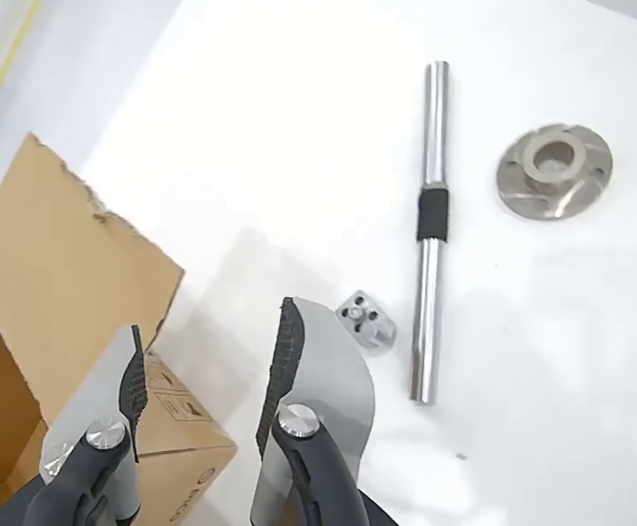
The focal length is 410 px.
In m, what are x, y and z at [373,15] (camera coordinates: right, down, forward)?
(0.040, -0.195, 0.369)

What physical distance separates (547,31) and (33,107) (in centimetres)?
234.2

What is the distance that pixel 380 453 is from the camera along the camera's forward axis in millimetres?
274

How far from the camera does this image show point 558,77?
29.7 centimetres

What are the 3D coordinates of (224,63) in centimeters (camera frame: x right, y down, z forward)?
(-9.8, -20.3, 43.7)

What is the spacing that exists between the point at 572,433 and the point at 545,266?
0.306ft

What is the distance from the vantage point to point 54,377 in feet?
0.685

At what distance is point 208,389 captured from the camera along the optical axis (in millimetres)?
344

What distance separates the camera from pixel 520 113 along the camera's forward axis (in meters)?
0.301

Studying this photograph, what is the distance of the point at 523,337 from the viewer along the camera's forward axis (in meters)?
0.264

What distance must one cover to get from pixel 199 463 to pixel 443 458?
6.60 inches

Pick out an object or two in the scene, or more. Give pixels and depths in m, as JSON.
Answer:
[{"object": "small metal block", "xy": [366, 322], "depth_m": 0.302}, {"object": "round flange", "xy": [554, 173], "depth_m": 0.264}, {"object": "metal rod", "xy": [429, 165], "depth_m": 0.304}]

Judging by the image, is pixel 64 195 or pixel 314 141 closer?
pixel 64 195

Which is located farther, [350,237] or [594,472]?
[350,237]

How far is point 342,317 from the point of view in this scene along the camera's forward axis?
310 mm

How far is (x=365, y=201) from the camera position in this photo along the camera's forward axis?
0.329 m

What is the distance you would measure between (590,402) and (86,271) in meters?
0.287
